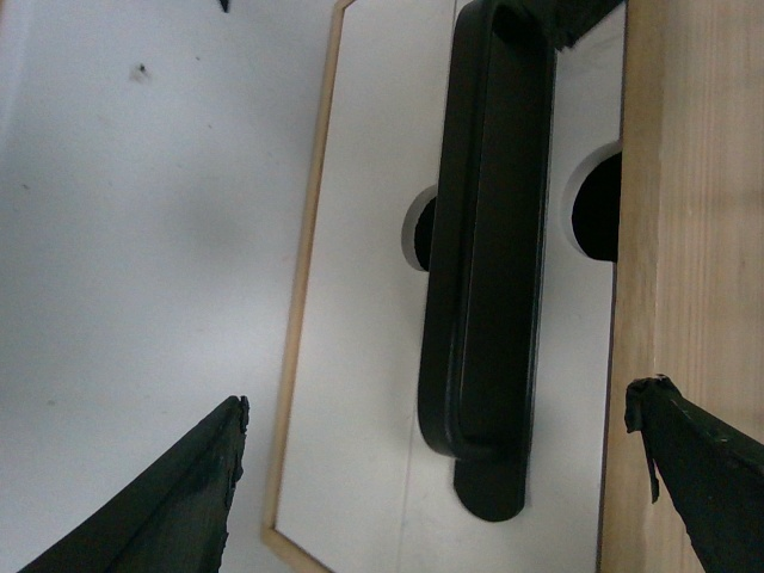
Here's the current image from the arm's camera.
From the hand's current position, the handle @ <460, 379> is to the right.
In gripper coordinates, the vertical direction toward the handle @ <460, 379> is down.
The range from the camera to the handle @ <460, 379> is 6 inches.
